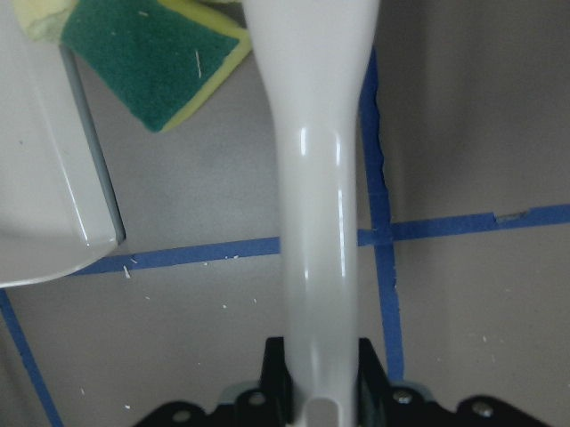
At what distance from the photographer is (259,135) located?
20.4cm

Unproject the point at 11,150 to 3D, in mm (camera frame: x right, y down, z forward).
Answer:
(-147, -35, 220)

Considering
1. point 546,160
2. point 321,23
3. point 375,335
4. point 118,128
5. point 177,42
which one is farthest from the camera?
point 375,335

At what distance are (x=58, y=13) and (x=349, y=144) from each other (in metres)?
0.15

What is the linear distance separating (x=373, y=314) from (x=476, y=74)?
0.432ft

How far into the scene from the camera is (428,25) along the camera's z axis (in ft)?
0.59

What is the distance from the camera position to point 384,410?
10.8 cm

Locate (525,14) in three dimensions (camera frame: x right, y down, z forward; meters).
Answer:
(0.101, -0.084, 0.173)

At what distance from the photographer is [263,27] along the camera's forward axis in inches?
4.20

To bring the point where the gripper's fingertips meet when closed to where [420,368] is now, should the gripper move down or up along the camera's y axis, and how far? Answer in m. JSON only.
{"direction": "down", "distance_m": 0.031}

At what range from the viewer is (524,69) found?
180 mm

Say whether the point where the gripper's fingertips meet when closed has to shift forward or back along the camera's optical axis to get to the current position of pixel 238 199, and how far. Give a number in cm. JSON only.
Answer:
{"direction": "forward", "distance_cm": 5.7}

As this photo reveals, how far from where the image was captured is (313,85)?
10.4 cm

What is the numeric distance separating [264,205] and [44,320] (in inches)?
6.56

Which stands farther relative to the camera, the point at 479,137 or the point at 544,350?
the point at 544,350

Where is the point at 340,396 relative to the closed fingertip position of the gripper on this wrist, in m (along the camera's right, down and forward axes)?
(0.004, -0.004, -0.037)

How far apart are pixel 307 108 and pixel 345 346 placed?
68mm

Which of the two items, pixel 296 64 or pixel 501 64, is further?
pixel 501 64

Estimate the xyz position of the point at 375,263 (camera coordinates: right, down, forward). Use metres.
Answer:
(0.047, 0.026, 0.219)

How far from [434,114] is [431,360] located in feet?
0.45

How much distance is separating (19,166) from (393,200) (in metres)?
0.20

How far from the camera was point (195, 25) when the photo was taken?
162 mm

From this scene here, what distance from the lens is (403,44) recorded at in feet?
0.60

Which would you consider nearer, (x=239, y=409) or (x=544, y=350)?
(x=239, y=409)

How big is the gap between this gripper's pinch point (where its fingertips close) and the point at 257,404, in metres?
0.05

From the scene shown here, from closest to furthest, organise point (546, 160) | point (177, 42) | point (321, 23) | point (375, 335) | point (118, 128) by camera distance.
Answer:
point (321, 23), point (177, 42), point (546, 160), point (118, 128), point (375, 335)

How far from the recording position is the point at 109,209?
0.744 ft
